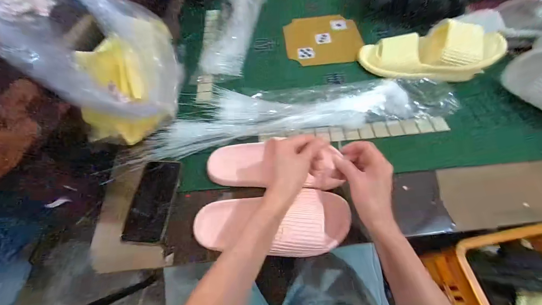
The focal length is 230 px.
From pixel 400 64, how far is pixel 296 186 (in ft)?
1.43

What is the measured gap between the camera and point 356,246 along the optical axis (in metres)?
0.46

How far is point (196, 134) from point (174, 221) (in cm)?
19.1

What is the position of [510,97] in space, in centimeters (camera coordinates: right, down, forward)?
(52.4, -12.1, 49.8)

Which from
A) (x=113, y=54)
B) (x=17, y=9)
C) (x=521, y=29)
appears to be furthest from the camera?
(x=521, y=29)

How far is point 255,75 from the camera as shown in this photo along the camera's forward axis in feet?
1.97

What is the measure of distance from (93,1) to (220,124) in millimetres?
301

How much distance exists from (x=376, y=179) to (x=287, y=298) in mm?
345

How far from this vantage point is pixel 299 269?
1.651ft

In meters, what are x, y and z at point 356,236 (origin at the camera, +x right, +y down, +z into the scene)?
(0.156, 0.154, 0.418)

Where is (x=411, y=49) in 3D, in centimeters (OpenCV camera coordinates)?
(33.2, -24.2, 53.9)

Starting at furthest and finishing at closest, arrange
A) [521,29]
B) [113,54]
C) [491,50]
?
[521,29] → [491,50] → [113,54]

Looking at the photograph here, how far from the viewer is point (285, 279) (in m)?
0.51

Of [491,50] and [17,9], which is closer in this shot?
[17,9]

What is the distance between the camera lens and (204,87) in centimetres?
57.7

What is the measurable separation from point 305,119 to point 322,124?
0.04m

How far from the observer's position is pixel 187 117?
1.715 ft

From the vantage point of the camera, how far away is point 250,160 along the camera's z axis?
44.8cm

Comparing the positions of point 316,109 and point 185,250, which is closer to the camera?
point 185,250

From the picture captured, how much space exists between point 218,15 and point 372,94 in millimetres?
529

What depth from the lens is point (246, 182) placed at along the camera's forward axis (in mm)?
440

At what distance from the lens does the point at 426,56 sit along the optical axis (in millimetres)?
517
